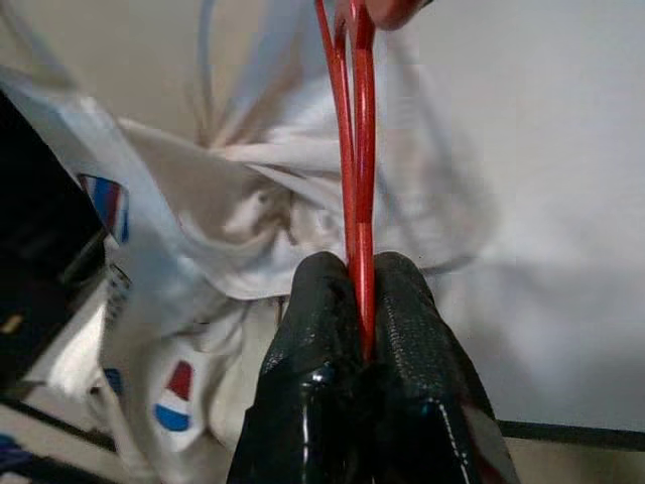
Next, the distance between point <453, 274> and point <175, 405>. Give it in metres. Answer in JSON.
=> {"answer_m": 0.233}
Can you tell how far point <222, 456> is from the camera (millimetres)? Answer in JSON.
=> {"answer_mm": 352}
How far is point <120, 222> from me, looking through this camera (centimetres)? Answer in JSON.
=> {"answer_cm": 25.0}
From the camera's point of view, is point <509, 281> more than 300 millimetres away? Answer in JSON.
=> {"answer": false}
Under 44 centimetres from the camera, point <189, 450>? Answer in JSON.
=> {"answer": true}
